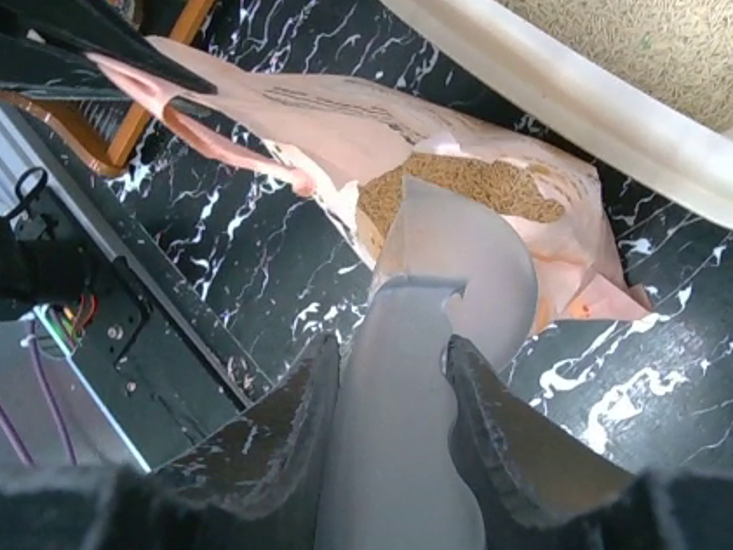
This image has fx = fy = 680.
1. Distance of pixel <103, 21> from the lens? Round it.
Approximately 24 centimetres.
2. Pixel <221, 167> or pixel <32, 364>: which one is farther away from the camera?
Pixel <32, 364>.
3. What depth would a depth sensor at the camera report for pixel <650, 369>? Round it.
Approximately 44 centimetres.
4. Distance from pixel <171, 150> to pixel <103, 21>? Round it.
Approximately 41 centimetres.
